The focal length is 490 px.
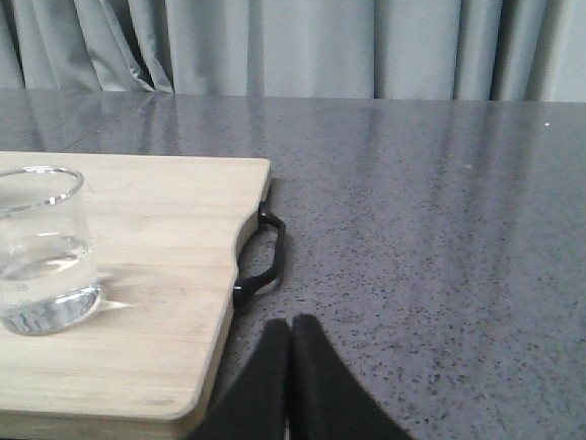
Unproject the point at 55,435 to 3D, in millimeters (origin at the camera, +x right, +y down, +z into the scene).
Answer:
(-88, 80, 186)

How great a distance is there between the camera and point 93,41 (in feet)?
2.37

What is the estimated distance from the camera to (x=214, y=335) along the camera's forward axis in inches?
8.57

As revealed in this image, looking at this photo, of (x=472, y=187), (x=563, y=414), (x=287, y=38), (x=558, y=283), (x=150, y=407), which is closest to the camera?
(x=150, y=407)

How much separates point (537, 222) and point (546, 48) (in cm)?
43.3

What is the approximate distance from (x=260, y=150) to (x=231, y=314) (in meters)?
0.28

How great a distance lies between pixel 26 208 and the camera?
19.5cm

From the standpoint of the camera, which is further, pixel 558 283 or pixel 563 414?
pixel 558 283

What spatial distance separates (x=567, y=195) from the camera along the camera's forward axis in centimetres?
40.2

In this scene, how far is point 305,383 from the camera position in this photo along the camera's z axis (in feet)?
0.28

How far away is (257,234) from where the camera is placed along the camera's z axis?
34.0 centimetres

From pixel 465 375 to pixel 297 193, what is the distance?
218mm

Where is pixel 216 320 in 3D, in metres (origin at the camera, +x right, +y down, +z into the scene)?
(-0.035, 0.046, 0.225)

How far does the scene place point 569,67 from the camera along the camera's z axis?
67.6 cm

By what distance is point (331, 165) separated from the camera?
46.6 cm

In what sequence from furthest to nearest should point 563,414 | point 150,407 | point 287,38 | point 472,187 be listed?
point 287,38
point 472,187
point 563,414
point 150,407

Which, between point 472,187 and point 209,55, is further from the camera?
point 209,55

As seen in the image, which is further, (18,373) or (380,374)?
(380,374)

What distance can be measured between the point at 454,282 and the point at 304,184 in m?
0.17

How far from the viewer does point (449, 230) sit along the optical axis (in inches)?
13.64

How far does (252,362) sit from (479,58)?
2.268ft

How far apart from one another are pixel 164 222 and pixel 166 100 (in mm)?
430

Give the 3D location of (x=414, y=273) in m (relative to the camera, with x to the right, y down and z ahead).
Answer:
(0.072, 0.032, 0.296)
